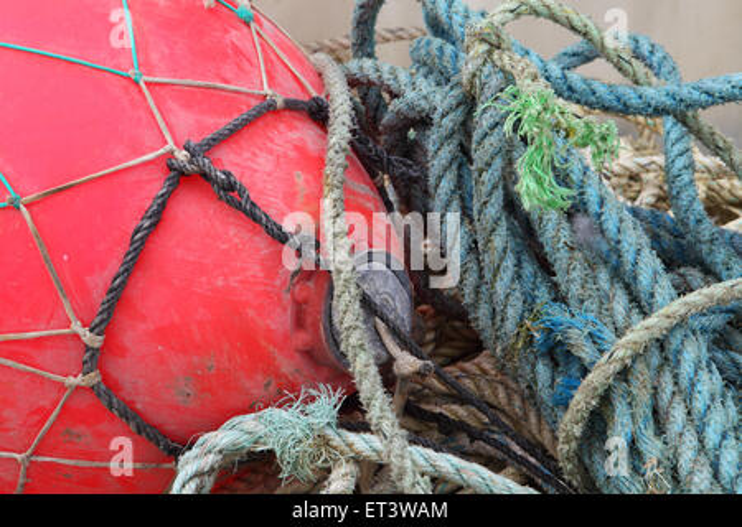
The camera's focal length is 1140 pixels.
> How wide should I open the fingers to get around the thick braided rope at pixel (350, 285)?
1.9 centimeters
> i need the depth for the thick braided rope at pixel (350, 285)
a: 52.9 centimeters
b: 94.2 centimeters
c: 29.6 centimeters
b
